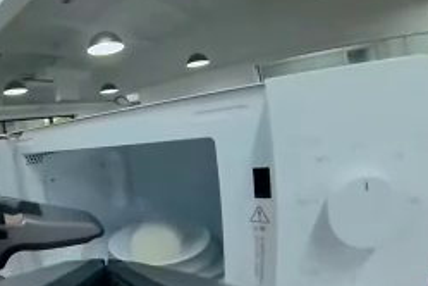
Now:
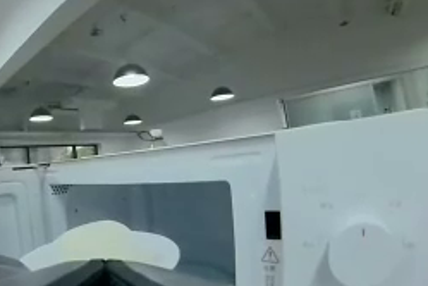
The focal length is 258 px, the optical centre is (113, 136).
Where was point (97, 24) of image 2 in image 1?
out of view
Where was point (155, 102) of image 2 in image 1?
[131, 70]
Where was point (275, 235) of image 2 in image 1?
[265, 193]
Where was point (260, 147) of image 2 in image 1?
[247, 99]
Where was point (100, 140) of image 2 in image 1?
[77, 110]
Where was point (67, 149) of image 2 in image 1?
[44, 120]
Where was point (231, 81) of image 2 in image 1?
[206, 48]
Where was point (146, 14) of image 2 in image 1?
out of view
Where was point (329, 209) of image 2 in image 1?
[325, 163]
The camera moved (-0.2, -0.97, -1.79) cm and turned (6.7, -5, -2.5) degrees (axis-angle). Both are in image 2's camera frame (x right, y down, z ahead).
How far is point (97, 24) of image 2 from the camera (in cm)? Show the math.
In image 1: out of view, so can't triangulate
Depth ≈ 362.7 cm
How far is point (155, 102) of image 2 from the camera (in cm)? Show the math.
In image 1: (131, 70)
Lens distortion: small
Corrected for the turn = (131, 70) rotated by (-6.7, 5, 2.5) degrees = (155, 102)
Shift in x = 155 − 155 = 0 px, too small to triangulate
Depth ≈ 602.1 cm
